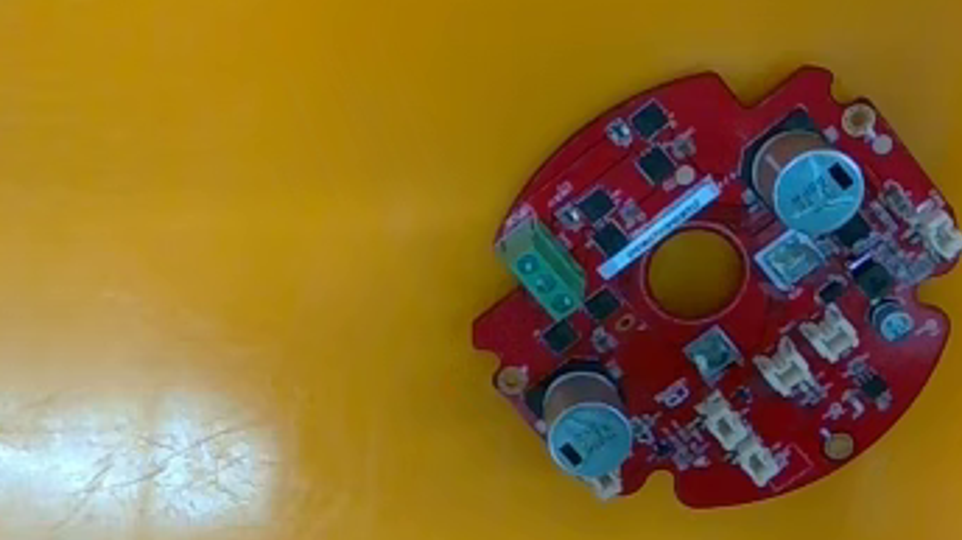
is the round red circuit board at (x=714, y=292) over 20 cm wide -> no
What's the depth of the round red circuit board at (x=714, y=292) in this frame? Give it in centimetres. Just the number. -> 22.0
